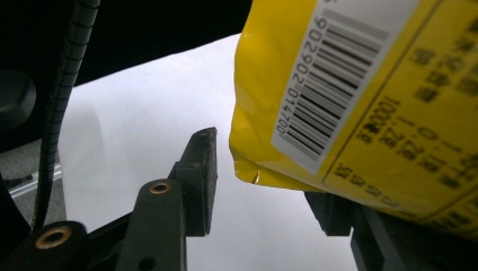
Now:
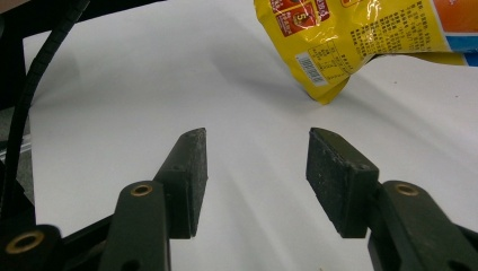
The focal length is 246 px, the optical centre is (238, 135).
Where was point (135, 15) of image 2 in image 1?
[153, 68]
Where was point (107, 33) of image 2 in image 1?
[128, 87]
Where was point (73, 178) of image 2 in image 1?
hidden
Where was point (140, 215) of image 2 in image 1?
on the gripper
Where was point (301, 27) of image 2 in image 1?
moved
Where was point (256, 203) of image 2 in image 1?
[285, 260]
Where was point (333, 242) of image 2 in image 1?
out of view
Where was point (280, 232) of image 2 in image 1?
out of view
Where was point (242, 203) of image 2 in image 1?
[272, 260]
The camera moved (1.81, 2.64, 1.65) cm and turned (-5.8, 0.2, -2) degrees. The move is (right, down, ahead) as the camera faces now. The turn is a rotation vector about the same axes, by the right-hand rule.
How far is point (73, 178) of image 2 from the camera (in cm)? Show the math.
In image 1: hidden, so can't triangulate
Depth by eye: about 18.6 cm
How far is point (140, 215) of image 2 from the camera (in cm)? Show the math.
In image 1: it moves with the camera, so can't triangulate
Depth by eye: about 5.9 cm
